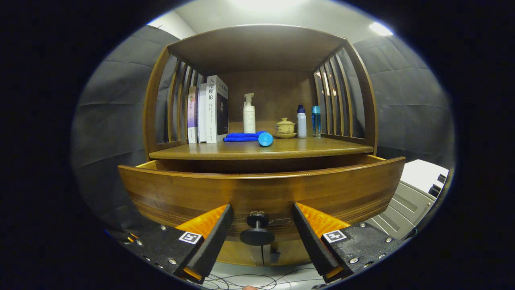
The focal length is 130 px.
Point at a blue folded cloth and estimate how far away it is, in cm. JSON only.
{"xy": [242, 137], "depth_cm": 42.6}
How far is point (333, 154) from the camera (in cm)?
22.9
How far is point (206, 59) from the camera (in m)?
0.352
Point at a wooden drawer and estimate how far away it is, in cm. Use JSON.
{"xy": [261, 189], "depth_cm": 14.1}
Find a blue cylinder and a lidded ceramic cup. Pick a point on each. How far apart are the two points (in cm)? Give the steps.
Blue cylinder: pixel (265, 139), depth ≈ 28.4 cm
Lidded ceramic cup: pixel (285, 127), depth ≈ 45.2 cm
Offset across the image ≈ 9.9 cm
Depth offset = 45.2 − 28.4 = 16.8 cm
Straight-line distance = √(offset across the image² + depth offset²) = √(9.9² + 16.8²) = 19.5 cm
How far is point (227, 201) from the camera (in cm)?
14.4
